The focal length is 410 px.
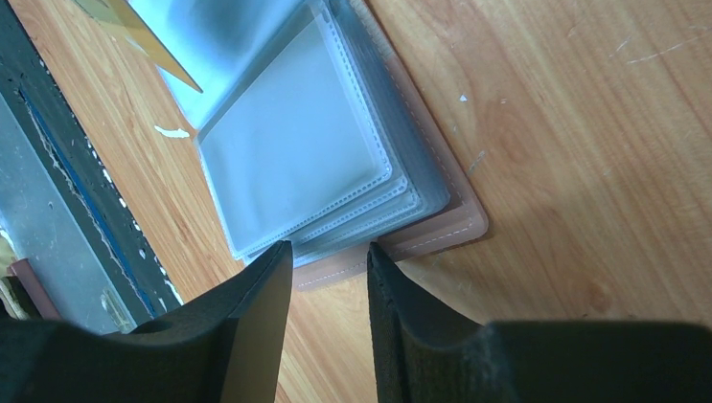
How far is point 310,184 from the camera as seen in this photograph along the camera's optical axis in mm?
131

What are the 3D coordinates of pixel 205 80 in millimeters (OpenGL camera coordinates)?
(-58, 47, -157)

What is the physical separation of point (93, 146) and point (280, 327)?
9.81 inches

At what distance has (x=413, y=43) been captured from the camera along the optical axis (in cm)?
11.5

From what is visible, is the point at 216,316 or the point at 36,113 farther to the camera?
the point at 36,113

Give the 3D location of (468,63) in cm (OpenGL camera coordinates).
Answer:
(2.9, 3.6, -10.8)

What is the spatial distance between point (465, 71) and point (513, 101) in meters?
0.01

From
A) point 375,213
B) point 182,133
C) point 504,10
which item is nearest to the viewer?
point 504,10

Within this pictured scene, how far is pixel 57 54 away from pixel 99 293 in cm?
25.4

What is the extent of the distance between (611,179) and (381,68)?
0.07 meters

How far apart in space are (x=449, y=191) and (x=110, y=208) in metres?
0.29

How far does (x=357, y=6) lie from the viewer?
119 millimetres

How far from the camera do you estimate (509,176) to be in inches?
4.44

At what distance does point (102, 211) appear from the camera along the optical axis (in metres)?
0.33

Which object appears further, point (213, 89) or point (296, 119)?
point (213, 89)

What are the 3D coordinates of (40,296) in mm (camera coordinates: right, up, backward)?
(-473, -142, -600)

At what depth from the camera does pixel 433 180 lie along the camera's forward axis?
0.12m

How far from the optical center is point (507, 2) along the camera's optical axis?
0.10 meters

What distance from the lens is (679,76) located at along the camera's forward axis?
3.29 inches

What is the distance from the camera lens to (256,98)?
138 mm

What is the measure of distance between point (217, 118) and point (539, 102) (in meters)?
0.11

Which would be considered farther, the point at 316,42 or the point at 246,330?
the point at 316,42

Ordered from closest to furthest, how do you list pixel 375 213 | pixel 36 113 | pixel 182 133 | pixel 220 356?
pixel 220 356, pixel 375 213, pixel 182 133, pixel 36 113
